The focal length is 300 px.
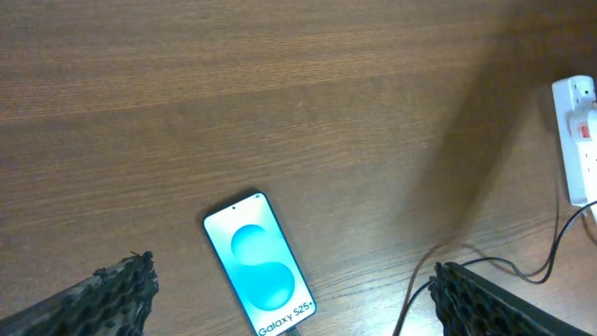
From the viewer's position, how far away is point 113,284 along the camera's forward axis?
78mm

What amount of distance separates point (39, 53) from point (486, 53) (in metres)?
0.563

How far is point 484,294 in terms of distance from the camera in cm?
7.3

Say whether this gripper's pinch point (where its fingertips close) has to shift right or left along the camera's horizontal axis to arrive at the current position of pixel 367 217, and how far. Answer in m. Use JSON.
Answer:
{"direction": "right", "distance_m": 0.089}

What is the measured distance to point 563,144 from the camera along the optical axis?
485mm

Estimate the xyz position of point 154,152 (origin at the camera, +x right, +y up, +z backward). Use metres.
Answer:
(-0.152, 0.017, -0.317)

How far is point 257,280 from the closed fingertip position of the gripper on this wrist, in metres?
0.260

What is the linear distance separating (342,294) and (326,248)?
0.202 ft

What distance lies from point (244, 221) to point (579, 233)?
552mm

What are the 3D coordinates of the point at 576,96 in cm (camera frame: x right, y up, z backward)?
(43.7, 11.3, -47.1)

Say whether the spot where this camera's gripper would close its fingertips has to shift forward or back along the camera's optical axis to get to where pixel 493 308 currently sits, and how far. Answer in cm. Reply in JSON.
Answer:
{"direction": "back", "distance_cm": 2.7}

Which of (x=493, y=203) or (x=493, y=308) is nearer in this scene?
(x=493, y=308)

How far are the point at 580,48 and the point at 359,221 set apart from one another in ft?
1.667

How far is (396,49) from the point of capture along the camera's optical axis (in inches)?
16.08

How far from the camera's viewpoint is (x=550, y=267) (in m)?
0.475

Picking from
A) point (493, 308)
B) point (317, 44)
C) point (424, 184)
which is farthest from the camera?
point (424, 184)

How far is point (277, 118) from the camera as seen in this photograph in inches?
14.07

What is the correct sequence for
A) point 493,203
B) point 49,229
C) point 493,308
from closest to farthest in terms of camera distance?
point 493,308 → point 49,229 → point 493,203

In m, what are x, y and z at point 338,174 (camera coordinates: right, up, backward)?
(0.048, -0.007, -0.376)

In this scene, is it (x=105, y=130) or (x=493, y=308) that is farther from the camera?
(x=105, y=130)

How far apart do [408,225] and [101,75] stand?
398 mm

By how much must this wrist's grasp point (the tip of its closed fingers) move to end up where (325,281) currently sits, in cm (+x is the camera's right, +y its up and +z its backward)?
(3.2, -10.3, -27.1)

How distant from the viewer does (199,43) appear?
33.5 centimetres

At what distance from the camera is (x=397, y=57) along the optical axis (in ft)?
1.340

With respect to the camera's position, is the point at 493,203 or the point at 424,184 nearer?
the point at 424,184

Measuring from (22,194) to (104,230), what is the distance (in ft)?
0.253

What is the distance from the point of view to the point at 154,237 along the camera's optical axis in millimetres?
314
